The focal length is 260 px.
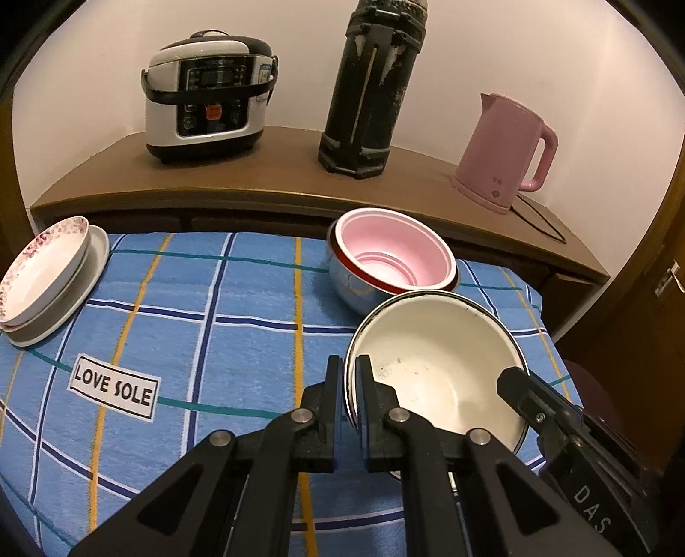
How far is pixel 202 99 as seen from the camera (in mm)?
235

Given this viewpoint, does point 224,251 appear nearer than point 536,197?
Yes

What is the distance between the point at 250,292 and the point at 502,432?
0.23 meters

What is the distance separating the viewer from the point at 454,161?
65.8cm

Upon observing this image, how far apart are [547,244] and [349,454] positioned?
54.1 cm

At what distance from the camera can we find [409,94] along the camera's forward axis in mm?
513

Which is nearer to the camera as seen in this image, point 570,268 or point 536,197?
point 570,268

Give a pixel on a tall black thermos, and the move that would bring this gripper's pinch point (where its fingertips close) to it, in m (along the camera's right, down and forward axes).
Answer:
[368, 94], offset (0.031, -0.291, 0.136)

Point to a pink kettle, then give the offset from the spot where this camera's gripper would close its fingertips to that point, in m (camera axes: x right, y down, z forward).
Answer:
(505, 150), offset (0.300, -0.303, 0.239)

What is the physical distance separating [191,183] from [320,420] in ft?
1.06

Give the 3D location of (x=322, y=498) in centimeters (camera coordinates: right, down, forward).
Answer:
(-1.4, 13.2, 13.3)

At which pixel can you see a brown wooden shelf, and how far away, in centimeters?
(257,184), 29.1 centimeters

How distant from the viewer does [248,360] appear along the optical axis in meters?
0.19

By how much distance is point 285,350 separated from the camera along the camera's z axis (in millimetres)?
204

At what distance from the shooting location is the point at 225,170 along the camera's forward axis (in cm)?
30.9

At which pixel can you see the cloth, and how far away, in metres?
(193, 326), 0.195 metres

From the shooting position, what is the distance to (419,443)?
64 millimetres

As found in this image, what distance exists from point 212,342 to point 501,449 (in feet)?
0.67

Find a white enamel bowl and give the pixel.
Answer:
(433, 364)

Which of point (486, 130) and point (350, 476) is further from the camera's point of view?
point (486, 130)

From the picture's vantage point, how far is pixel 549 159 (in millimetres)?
374

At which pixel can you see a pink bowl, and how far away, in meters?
(396, 253), 0.284 meters

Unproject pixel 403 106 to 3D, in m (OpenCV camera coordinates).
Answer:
(0.149, -0.482, 0.539)
